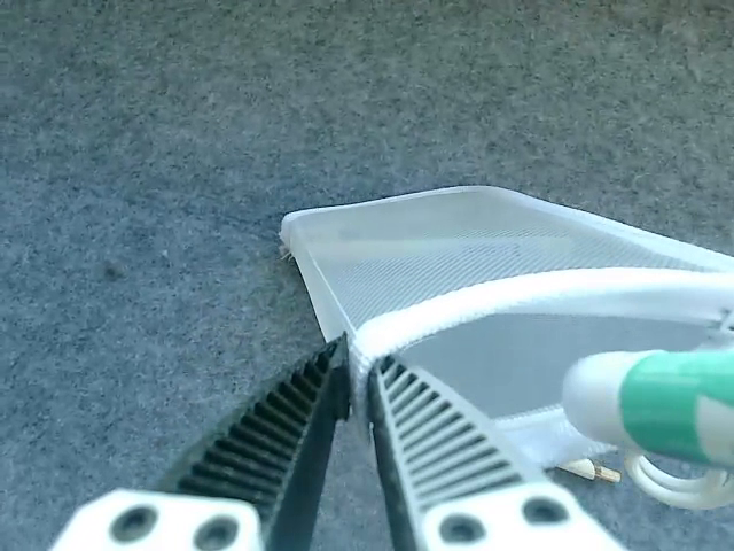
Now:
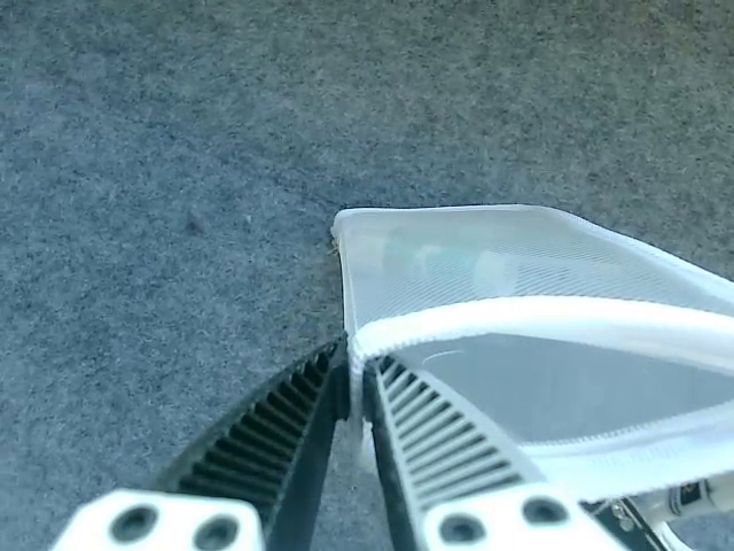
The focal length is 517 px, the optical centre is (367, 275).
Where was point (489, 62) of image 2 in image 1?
[373, 56]
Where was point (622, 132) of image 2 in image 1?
[512, 98]
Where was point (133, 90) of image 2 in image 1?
[28, 149]
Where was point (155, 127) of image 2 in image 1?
[57, 182]
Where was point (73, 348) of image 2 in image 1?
[12, 418]
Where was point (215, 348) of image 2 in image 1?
[154, 388]
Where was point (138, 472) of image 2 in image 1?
hidden
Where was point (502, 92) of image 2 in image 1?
[392, 82]
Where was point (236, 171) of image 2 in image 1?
[145, 209]
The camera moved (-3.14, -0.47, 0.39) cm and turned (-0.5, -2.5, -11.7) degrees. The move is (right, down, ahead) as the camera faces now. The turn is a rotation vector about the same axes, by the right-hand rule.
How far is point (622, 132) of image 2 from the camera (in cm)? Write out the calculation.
Match in image 1: (512, 98)
Lens distortion: small
With the camera's turn undone = (512, 98) rotated by (0.5, 2.5, 11.7) degrees = (571, 126)
Parallax in x = 571 - 622 = -51 px
Pixels from centre = 571 - 367 = 204 px
Depth = (focal length * move right - pixels from centre * move ahead) / parallax = (517 * (-3.14) - 204 * 0.39) / (-51) = (-1623.38 - 79.56) / (-51) = -1702.94 / (-51) = 33.4 cm
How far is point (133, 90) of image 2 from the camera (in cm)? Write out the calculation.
Match in image 1: (28, 149)
Lens distortion: small
With the camera's turn undone = (28, 149) rotated by (0.5, 2.5, 11.7) degrees = (90, 85)
Parallax in x = 90 - 133 = -43 px
Pixels from centre = 90 - 367 = -277 px
Depth = (focal length * move right - pixels from centre * move ahead) / parallax = (517 * (-3.14) - (-277) * 0.39) / (-43) = (-1623.38 - (-108.03)) / (-43) = -1515.35 / (-43) = 35.2 cm
